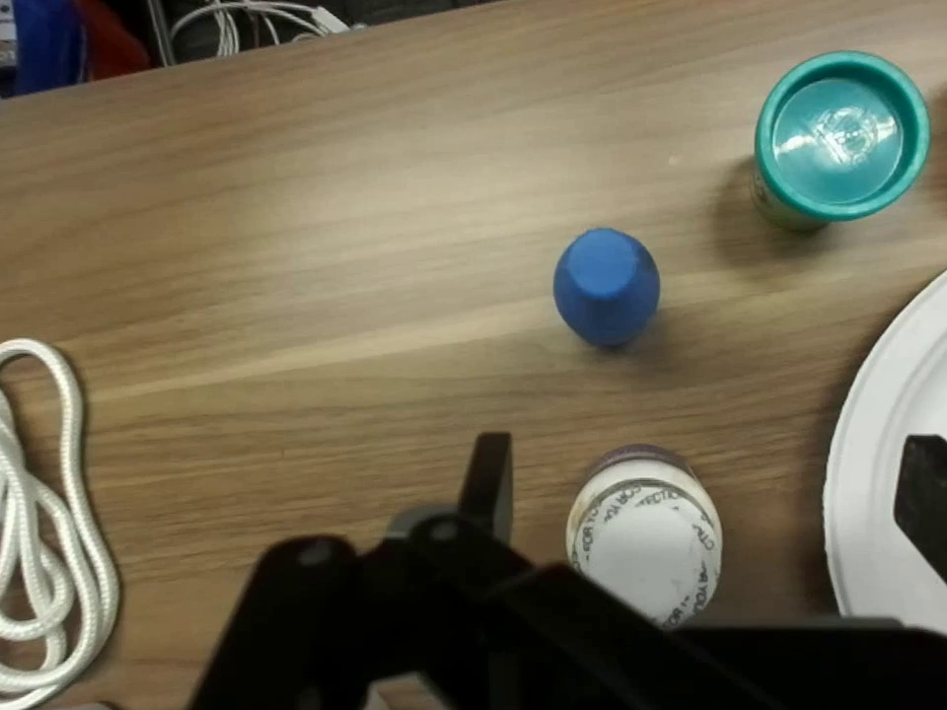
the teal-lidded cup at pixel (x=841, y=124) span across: 0.051 m
